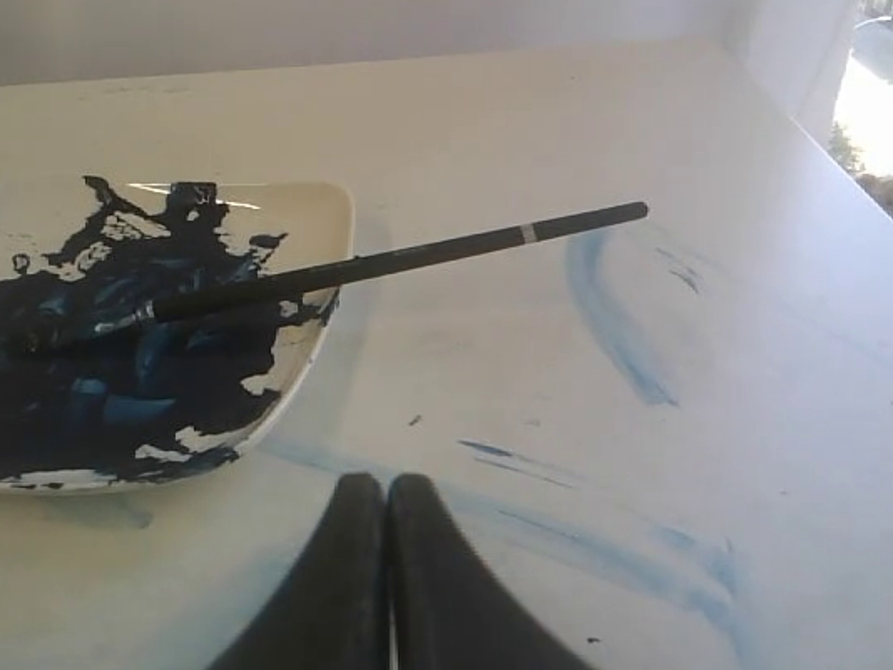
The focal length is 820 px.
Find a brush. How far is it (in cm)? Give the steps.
Pixel: (288, 286)
Edge pixels: (9, 346), (648, 207)
Size in the image = √((648 − 9)² + (346 − 207)²) = 654 px
Real size ≈ 32.1 cm
Distance from the camera = focal length × real size / size in the image = 820 × 32.1 / 654 = 40.2 cm
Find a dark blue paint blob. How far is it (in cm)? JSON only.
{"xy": [0, 413], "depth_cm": 37.1}
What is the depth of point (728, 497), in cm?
31.1
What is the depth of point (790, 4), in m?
0.751
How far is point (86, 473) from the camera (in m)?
0.332
